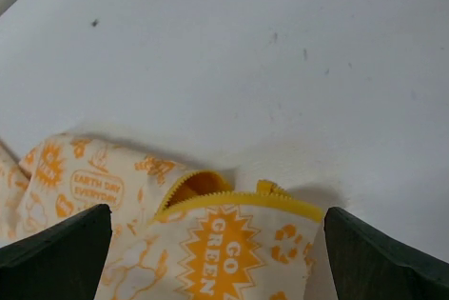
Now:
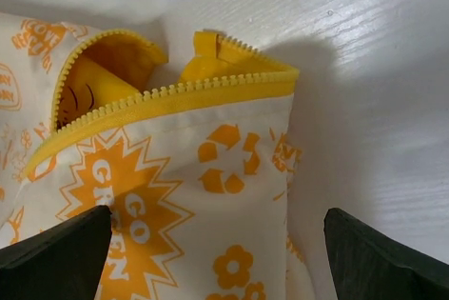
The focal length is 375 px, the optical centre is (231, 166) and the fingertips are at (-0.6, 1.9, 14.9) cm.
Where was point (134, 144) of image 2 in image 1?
[243, 216]
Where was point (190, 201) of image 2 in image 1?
[265, 257]
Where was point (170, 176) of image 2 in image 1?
[258, 240]
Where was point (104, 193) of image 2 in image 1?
[215, 237]
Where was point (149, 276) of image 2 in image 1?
[227, 295]
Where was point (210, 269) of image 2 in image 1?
out of view
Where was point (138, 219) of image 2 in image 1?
[232, 258]
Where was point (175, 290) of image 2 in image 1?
out of view
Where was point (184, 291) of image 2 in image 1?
out of view
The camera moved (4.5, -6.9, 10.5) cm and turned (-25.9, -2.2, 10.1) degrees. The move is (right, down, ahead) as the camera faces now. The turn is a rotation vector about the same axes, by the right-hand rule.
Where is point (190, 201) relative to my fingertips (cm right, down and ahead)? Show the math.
In image 1: (265, 257)
Lens distortion: small
With the camera's turn undone = (265, 257) rotated by (25.9, 2.2, -10.1) degrees = (280, 77)
Shift in y = 77 − 201 = -124 px
Pixels from centre = 77 − 166 = -89 px
Depth = (focal length × move down − pixels from centre × move ahead) ÷ shift = (375 × (-6.9) − (-89) × 10.5) ÷ (-124) = (-2587.5 − (-934.5)) ÷ (-124) = -1653 ÷ (-124) = 13.3 cm
Right of the camera = (x − centre x) × depth ÷ focal length = (190 − 231) × 13.3 ÷ 375 = -1.5 cm
Down from the camera = (y − centre y) × depth ÷ focal length = (201 − 166) × 13.3 ÷ 375 = 1.2 cm
From the fingertips = (right, down, depth) − fingertips = (-1.5, 1.2, 13.3) − (-0.6, 1.9, 14.9) = (-0.9, -0.7, -1.6) cm
Between the fingers? maybe
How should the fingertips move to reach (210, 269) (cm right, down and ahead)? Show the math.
In image 1: out of view, so can't triangulate
Depth by eye ≈ 14.5 cm
Right of the camera = (x − centre x) × depth ÷ focal length = (210 − 231) × 14.5 ÷ 375 = -0.8 cm
Down from the camera = (y − centre y) × depth ÷ focal length = (269 − 166) × 14.5 ÷ 375 = 4.0 cm
From the fingertips = (right, down, depth) − fingertips = (-0.8, 4.0, 14.5) − (-0.6, 1.9, 14.9) = (-0.2, 2.1, -0.4) cm
Between the fingers? maybe
